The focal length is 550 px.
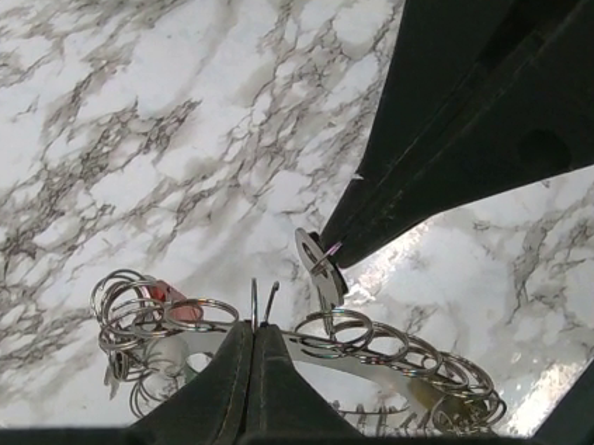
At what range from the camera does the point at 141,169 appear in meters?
0.46

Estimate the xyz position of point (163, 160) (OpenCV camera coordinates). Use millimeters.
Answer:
(-113, -52, 468)

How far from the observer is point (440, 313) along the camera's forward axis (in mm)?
411

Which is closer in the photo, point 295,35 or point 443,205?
point 443,205

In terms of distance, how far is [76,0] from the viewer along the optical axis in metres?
0.55

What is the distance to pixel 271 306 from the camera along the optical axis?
1.345 feet

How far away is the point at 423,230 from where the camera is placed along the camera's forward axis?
1.441 feet

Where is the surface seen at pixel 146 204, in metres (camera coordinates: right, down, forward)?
(-0.123, -0.015, 0.450)

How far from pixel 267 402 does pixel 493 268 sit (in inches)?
14.67

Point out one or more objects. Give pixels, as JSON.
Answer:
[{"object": "red key", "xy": [159, 296]}, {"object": "rings", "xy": [389, 351]}]

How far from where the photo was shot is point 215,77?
0.50 m

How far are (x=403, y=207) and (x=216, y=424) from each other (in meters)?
0.06

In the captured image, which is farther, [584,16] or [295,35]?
[295,35]

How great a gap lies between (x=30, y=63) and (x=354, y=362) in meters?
0.48

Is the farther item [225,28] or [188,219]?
[225,28]

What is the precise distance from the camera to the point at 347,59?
1.681 feet

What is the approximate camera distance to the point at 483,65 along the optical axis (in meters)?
0.09
